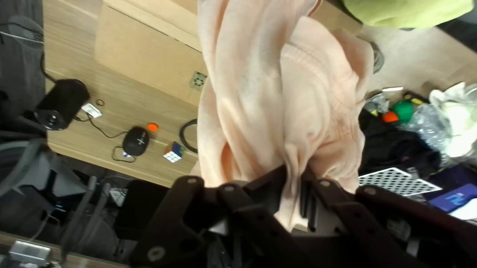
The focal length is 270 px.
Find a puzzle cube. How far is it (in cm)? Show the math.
Position in the image: (174, 150)
Endpoints: (169, 160), (179, 144)
Span in the image = sqrt((179 - 169)**2 + (160 - 144)**2) = 19 px
True span ~ 8.3 cm
Distance = focal length * true span / span in the image = 270 * 8.3 / 19 = 117.9 cm
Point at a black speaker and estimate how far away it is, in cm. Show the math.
Position in the image: (58, 107)
Endpoints: (44, 126), (80, 81)
Span in the image = sqrt((80 - 44)**2 + (126 - 81)**2) = 58 px
True span ~ 19.8 cm
Distance = focal length * true span / span in the image = 270 * 19.8 / 58 = 92.2 cm
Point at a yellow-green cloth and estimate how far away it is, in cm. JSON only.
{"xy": [391, 13], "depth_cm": 42.3}
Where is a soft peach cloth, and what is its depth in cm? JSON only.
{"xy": [290, 71], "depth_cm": 14.5}
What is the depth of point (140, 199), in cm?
261.4
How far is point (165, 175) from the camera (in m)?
1.39
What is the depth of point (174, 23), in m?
0.55
